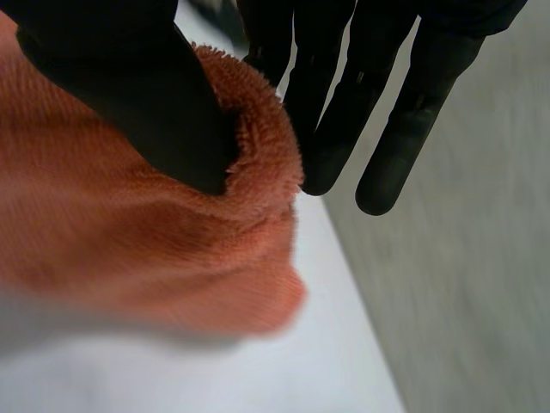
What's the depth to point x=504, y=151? 51.5 centimeters
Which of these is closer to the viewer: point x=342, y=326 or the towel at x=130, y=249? The towel at x=130, y=249
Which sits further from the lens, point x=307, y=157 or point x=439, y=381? Point x=439, y=381
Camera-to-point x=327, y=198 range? 64.7 centimeters
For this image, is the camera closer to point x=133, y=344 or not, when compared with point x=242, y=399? Yes
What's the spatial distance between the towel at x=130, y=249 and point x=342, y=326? 37.5 centimeters
